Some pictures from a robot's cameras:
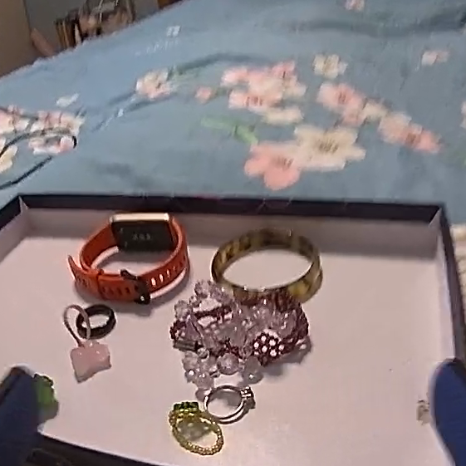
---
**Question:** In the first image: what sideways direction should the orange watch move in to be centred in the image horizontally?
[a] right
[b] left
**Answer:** a

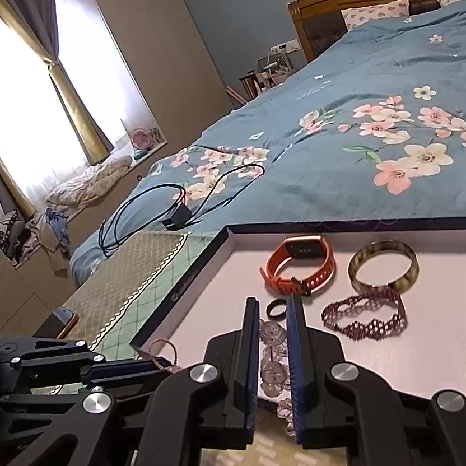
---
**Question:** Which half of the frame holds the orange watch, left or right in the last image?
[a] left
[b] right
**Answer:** b

